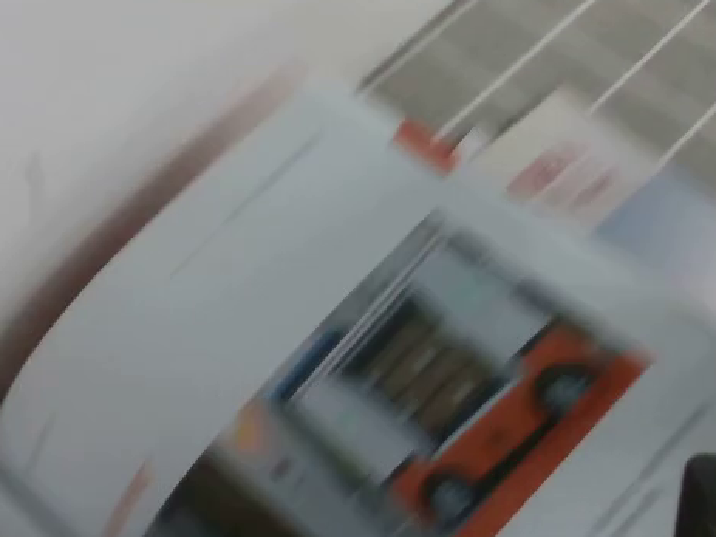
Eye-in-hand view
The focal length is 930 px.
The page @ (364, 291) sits thirty-two centimetres from the camera.
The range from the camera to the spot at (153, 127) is thirty-three centimetres.
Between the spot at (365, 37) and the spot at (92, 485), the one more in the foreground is the spot at (92, 485).
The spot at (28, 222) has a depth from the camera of thirty-one centimetres.
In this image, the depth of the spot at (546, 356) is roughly thirty centimetres.
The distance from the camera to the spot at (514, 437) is twenty-nine centimetres.
